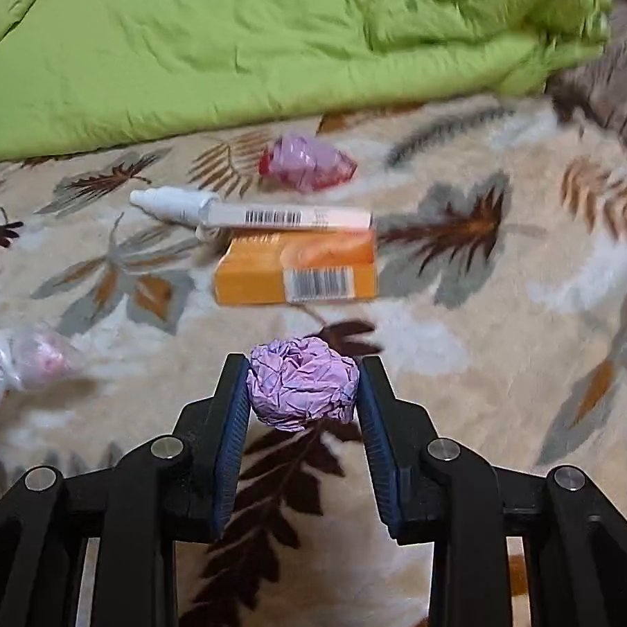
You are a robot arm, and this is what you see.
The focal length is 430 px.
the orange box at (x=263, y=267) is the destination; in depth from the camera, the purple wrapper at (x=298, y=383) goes farther
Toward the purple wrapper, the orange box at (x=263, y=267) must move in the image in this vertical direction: down.
